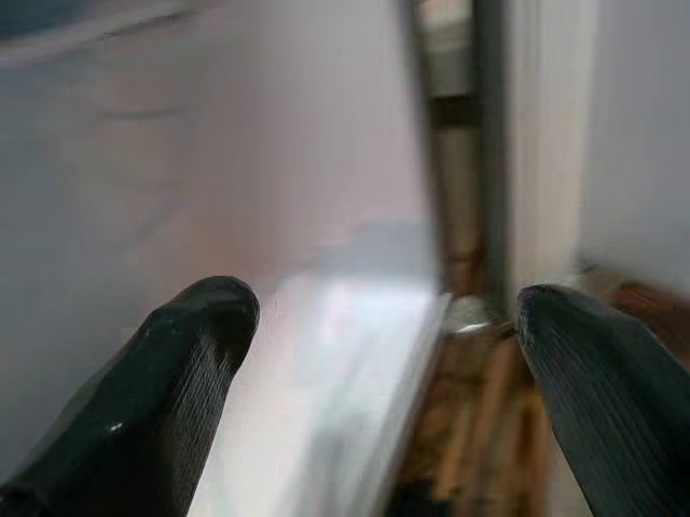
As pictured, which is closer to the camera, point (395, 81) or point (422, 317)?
point (395, 81)

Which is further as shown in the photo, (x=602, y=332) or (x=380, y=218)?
(x=380, y=218)

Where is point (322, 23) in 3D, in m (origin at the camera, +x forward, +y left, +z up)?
(0.238, 0.014, 0.128)

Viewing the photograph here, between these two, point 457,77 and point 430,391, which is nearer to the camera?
point 457,77

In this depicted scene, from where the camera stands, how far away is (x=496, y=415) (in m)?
0.28

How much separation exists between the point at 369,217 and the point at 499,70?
124mm

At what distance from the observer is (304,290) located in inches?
13.77

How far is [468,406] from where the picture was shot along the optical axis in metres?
0.28

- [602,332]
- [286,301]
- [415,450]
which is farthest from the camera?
[286,301]

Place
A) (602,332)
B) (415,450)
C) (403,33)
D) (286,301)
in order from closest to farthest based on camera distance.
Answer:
(602,332) < (403,33) < (415,450) < (286,301)

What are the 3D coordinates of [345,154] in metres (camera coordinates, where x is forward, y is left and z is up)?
(0.280, 0.002, 0.066)

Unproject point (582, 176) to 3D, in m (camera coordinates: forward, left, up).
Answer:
(0.231, -0.124, 0.043)

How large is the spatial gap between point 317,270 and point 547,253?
169mm

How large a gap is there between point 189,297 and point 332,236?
247 millimetres

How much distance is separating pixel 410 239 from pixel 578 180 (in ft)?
0.36

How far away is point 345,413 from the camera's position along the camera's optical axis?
251 mm

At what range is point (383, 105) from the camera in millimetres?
251

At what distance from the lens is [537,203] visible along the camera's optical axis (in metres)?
0.25

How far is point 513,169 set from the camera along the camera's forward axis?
0.24 m

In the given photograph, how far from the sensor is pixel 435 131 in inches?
9.94

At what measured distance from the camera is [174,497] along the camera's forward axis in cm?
6.7

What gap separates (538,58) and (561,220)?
0.09 metres

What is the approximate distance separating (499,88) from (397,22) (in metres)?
0.06
